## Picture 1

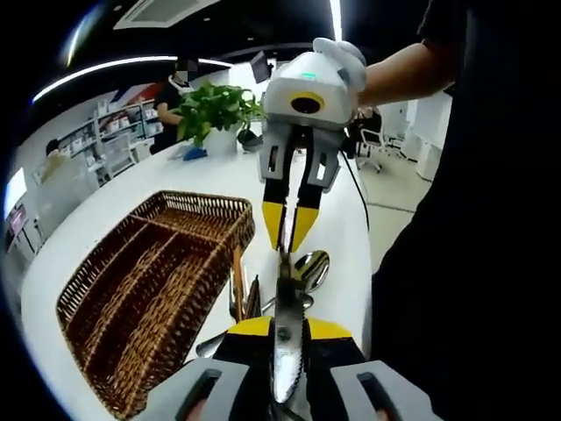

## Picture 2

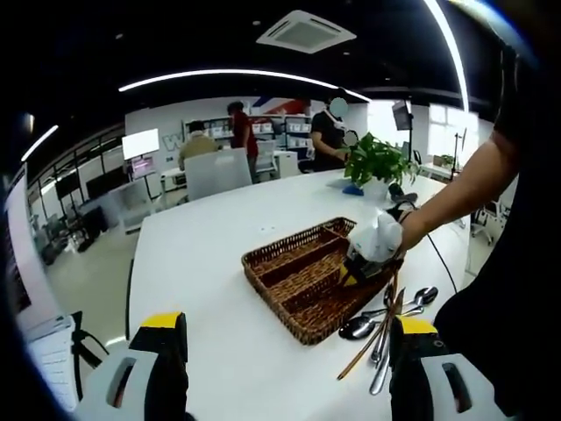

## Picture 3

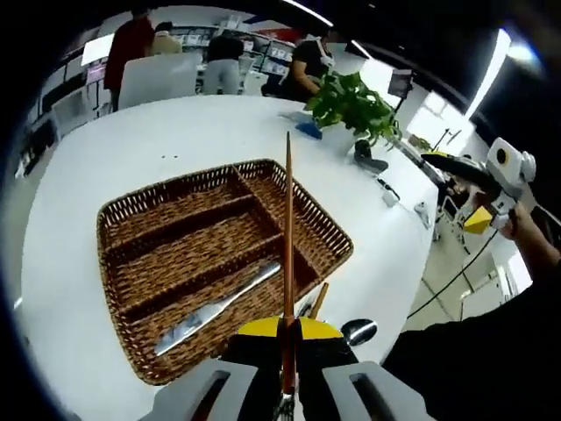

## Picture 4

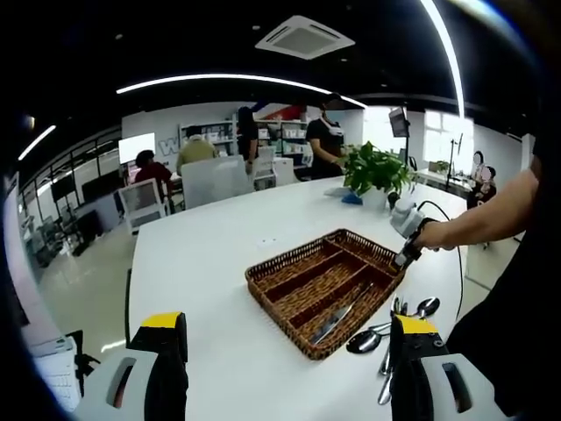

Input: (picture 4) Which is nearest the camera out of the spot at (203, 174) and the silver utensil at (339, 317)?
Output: silver utensil at (339, 317)
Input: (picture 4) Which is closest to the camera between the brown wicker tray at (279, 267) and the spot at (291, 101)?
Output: brown wicker tray at (279, 267)
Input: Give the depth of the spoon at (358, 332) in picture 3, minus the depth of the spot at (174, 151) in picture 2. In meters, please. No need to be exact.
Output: -3.45
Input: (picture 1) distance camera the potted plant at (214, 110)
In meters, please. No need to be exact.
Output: 0.50
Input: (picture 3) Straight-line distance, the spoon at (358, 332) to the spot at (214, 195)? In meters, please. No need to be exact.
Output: 0.34
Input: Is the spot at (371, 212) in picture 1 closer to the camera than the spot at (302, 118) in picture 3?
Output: no
